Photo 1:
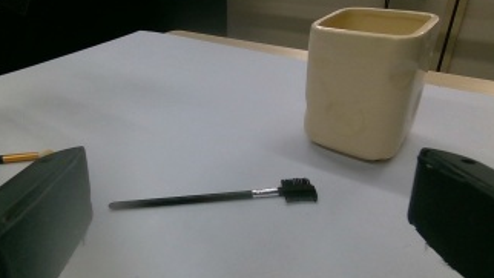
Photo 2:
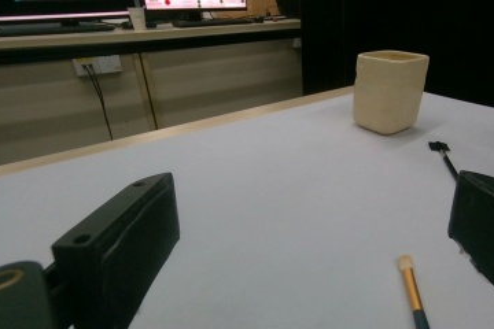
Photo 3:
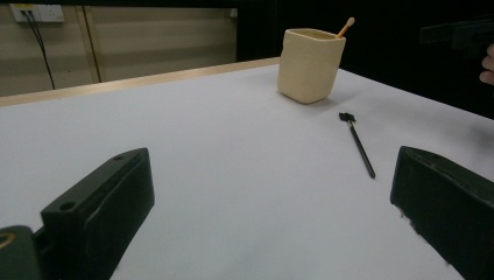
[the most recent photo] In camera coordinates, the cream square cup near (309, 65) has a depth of forty centimetres.
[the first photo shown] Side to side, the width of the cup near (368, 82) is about nine centimetres.
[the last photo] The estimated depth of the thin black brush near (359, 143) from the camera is thirty-four centimetres.
